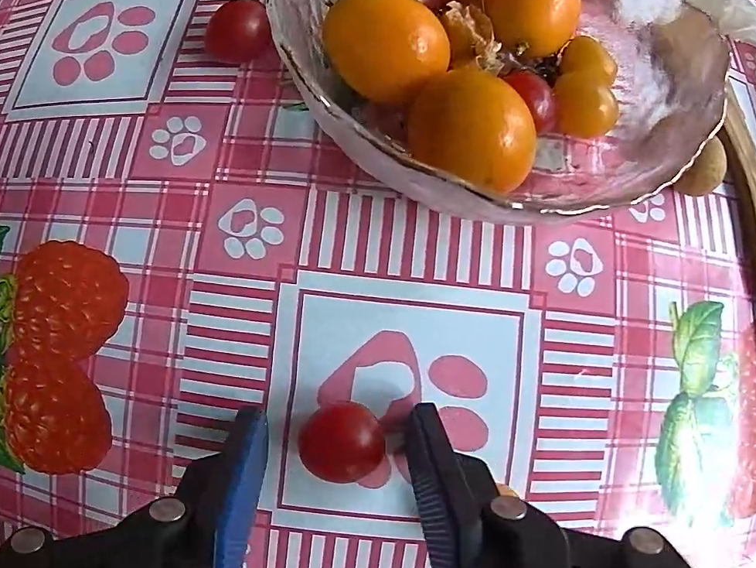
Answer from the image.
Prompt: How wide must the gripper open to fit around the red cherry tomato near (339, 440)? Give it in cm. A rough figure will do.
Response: 2 cm.

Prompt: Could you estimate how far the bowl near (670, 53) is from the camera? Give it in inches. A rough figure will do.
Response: 4 in.

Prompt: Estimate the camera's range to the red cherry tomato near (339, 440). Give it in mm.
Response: 110 mm.

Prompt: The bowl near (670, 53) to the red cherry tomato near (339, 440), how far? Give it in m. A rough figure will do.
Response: 0.15 m.

